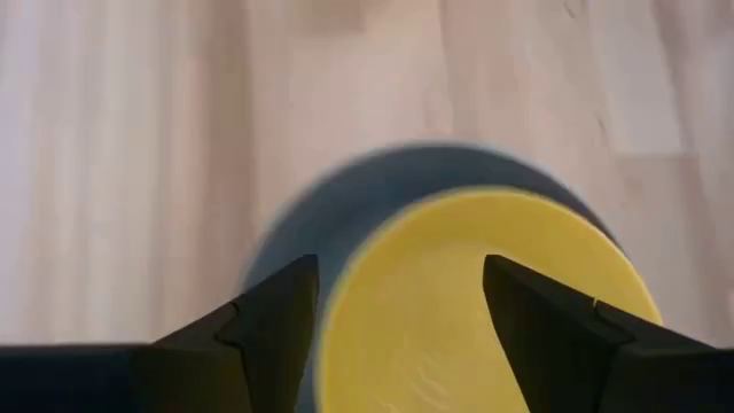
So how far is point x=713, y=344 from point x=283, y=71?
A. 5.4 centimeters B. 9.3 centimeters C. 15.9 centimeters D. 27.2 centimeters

D.

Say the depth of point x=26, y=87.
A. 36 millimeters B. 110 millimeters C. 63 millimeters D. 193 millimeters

D.

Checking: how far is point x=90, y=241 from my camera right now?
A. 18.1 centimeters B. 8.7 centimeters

A.

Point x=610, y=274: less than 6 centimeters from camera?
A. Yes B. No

B.

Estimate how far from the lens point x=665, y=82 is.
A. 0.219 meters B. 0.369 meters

A.

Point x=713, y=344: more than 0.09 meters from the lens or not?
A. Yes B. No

A.

